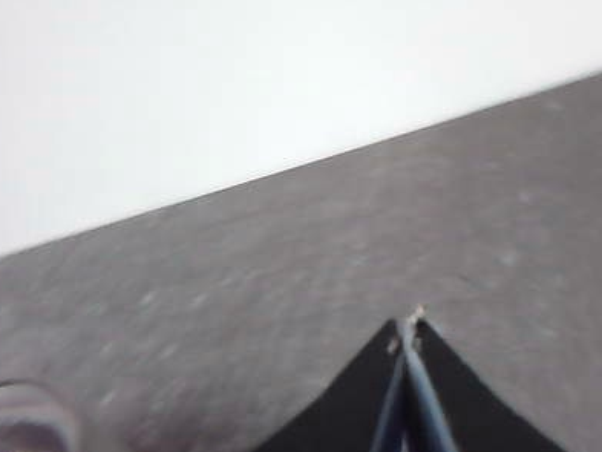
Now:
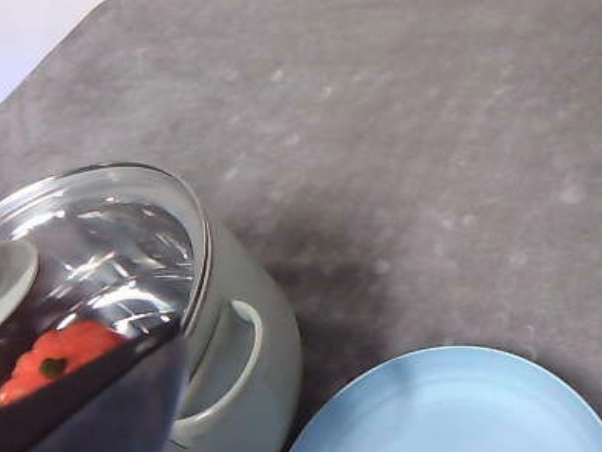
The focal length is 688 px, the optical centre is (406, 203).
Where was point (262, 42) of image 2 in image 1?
[130, 273]
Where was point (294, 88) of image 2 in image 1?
[166, 305]
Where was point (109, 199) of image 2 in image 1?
out of view
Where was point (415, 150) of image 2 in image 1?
[290, 330]
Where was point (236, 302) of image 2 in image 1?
out of view
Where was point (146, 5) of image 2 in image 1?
[7, 269]
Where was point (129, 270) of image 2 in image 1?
out of view
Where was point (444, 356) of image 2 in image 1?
out of view
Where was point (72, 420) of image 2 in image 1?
on the gripper
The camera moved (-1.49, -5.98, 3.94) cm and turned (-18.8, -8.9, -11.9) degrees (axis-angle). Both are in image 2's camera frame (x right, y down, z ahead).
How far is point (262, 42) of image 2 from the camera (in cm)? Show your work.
Match in image 1: (130, 273)
Lens distortion: small
Corrected for the turn = (130, 273) rotated by (18.8, 8.9, 11.9) degrees = (256, 0)
Shift in y = 0 - 42 = -42 px
Pixels from centre = 0 - 203 = -203 px
Depth = (focal length * move down - pixels from centre * move ahead) / shift = (688 * (-5.98) - (-203) * 3.94) / (-42) = (-4114.24 - (-799.82)) / (-42) = -3314.42 / (-42) = 78.9 cm
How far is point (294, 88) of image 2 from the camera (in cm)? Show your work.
Match in image 1: (166, 305)
Lens distortion: small
Corrected for the turn = (166, 305) rotated by (18.8, 8.9, 11.9) degrees = (286, 39)
Shift in y = 39 - 88 = -49 px
Pixels from centre = 39 - 203 = -164 px
Depth = (focal length * move down - pixels from centre * move ahead) / shift = (688 * (-5.98) - (-164) * 3.94) / (-49) = (-4114.24 - (-646.16)) / (-49) = -3468.08 / (-49) = 70.8 cm
